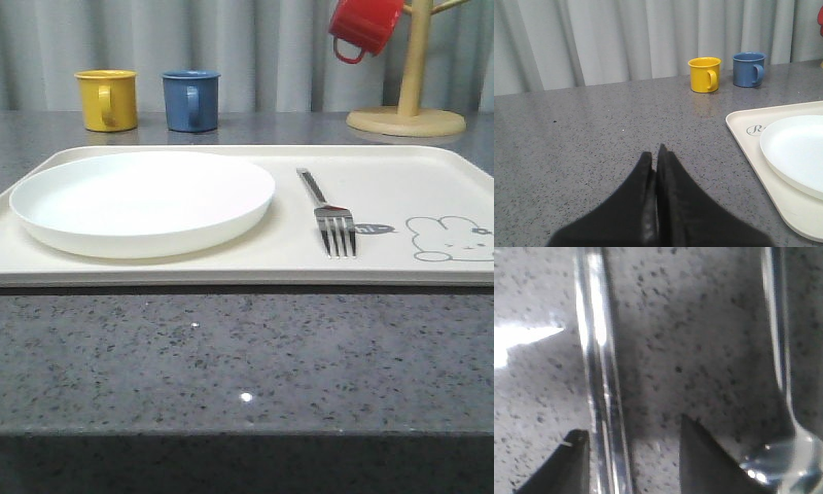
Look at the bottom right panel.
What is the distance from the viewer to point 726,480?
0.085 m

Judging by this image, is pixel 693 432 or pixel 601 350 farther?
pixel 601 350

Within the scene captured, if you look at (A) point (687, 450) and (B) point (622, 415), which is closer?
(A) point (687, 450)

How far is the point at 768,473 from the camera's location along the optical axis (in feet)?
0.518

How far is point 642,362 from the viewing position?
14.1cm

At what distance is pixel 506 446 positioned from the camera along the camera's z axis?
0.481ft

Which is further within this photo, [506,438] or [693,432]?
[506,438]

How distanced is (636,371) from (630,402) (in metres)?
0.013

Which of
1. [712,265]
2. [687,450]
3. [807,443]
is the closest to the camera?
[687,450]

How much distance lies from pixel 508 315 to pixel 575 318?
0.92 inches

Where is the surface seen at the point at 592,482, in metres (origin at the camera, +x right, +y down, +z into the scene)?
(-0.026, 0.044, 0.153)

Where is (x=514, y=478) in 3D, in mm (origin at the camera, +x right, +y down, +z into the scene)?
(-56, 42, 151)

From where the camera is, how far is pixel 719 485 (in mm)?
83

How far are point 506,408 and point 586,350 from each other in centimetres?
3.8

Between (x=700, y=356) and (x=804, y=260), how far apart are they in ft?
0.155

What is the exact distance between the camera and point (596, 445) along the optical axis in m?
0.149

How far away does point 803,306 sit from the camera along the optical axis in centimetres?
13.9

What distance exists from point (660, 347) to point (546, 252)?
0.051 m

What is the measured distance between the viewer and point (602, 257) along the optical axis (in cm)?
12.8

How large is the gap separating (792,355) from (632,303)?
0.198 feet

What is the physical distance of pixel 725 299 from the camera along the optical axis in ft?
0.447

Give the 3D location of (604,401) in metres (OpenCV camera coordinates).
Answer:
(-0.020, 0.012, 0.143)

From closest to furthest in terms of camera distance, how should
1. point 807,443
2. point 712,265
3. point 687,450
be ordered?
point 687,450, point 712,265, point 807,443
